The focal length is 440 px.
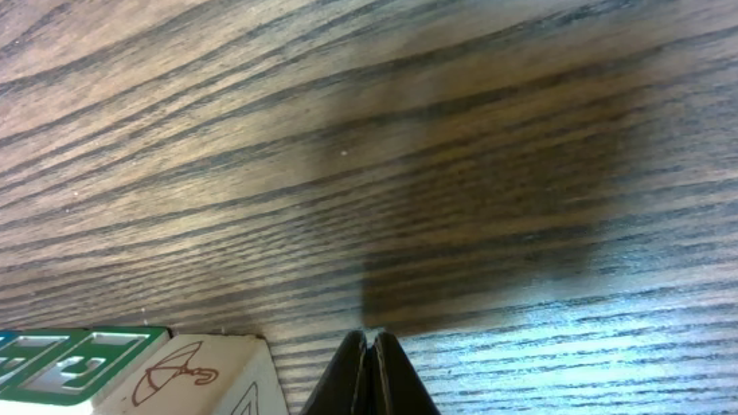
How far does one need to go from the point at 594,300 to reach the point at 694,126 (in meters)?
0.037

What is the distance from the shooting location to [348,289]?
10.3 centimetres

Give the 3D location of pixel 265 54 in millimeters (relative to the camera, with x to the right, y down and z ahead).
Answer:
(-21, -32, 89)

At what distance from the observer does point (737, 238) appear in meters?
0.078

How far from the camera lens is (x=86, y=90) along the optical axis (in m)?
0.103

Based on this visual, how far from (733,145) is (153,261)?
129 millimetres

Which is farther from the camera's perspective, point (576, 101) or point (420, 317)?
point (420, 317)

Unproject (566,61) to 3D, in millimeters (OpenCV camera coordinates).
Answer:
(34, -26, 75)

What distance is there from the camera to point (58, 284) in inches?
5.10

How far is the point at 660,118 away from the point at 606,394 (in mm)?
59

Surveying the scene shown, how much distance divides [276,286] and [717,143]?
94mm

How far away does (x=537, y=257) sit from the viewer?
0.290ft

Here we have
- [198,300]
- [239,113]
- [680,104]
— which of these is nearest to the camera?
[680,104]

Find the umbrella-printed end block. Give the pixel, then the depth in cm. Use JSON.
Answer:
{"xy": [191, 372], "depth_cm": 10.4}

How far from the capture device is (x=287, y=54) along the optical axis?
0.087 metres

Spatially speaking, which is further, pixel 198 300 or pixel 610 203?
pixel 198 300

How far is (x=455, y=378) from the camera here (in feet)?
0.341

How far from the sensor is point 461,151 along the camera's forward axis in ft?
0.279
